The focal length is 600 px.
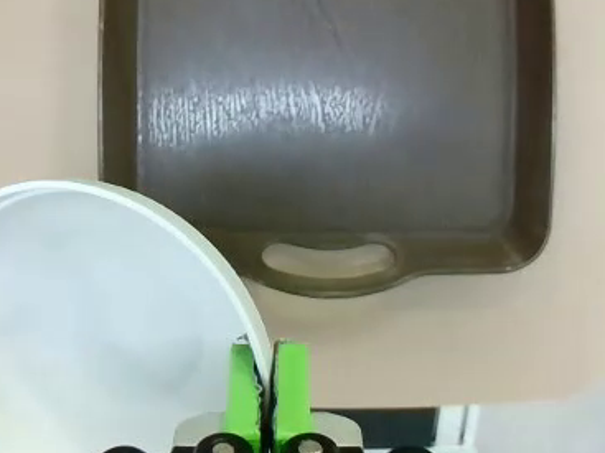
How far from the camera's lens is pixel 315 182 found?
0.384 meters

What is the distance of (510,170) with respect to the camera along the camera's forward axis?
1.277 ft

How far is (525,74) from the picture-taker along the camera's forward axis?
0.375 m

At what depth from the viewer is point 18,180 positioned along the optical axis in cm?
37.5

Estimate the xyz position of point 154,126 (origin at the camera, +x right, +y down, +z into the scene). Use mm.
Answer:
(-95, -65, 373)

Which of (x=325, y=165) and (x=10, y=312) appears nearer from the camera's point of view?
(x=10, y=312)

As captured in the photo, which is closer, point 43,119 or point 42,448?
point 42,448

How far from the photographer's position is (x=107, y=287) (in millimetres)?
165

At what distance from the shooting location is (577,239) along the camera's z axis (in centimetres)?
40.4

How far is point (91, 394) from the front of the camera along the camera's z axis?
175 millimetres

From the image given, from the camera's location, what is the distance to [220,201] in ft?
1.258

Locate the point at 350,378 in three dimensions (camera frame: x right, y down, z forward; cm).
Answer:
(3.4, 10.6, 40.9)

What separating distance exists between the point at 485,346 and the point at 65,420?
1.033 feet

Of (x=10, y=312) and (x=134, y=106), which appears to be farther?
(x=134, y=106)

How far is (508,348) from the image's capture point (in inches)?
16.26

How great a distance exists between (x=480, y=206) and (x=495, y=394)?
5.58 inches

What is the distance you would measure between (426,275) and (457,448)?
0.939 feet

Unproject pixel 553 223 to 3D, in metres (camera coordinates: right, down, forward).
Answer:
(0.178, -0.002, 0.400)

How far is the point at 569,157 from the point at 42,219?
1.169ft

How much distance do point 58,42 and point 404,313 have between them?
29.7 cm

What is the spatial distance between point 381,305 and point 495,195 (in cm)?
10.7
